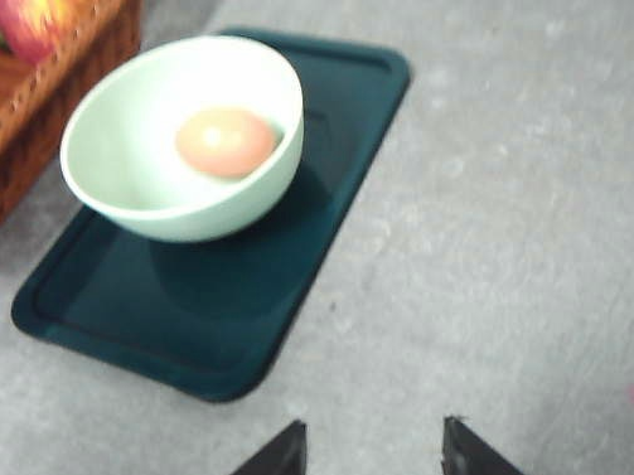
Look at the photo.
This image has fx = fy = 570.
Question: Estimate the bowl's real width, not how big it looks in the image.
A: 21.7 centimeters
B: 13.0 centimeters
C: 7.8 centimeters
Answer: B

